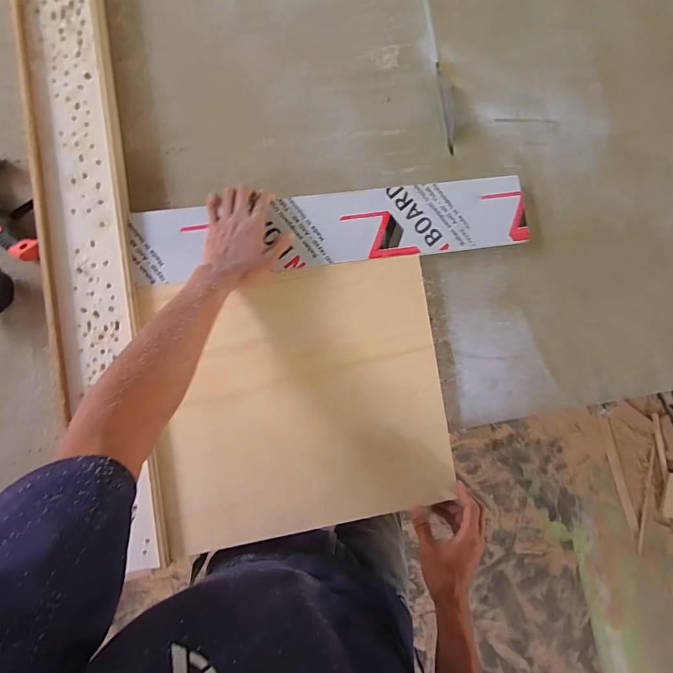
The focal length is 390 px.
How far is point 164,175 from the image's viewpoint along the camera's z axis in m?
0.584

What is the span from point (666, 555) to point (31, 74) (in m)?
2.139

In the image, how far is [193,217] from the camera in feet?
1.894

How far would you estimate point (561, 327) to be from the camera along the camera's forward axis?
2.103ft

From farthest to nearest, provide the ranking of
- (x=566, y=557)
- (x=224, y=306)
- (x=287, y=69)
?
(x=566, y=557) > (x=287, y=69) > (x=224, y=306)

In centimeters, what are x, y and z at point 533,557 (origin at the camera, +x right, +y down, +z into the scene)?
(68.4, 76.8, 137.1)

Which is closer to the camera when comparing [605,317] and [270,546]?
[270,546]

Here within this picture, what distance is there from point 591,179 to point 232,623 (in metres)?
0.825

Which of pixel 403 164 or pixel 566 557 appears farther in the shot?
pixel 566 557

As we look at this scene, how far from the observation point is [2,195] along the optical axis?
545 mm

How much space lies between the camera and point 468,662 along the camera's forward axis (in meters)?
0.453

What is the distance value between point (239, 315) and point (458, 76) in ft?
1.719

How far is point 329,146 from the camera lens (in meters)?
0.619

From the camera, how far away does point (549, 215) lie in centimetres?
66.2

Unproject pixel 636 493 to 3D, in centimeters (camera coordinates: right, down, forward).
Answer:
(107.9, 56.3, 141.4)

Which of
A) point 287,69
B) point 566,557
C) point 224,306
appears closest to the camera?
point 224,306

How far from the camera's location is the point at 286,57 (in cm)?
61.4

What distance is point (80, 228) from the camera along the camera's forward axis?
0.550m

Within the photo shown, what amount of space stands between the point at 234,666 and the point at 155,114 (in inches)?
26.33

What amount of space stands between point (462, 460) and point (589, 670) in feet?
2.639

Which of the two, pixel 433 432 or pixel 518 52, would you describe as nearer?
pixel 433 432

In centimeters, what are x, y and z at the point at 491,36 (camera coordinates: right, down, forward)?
(25.7, -49.6, 65.2)

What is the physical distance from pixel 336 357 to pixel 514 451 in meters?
1.102
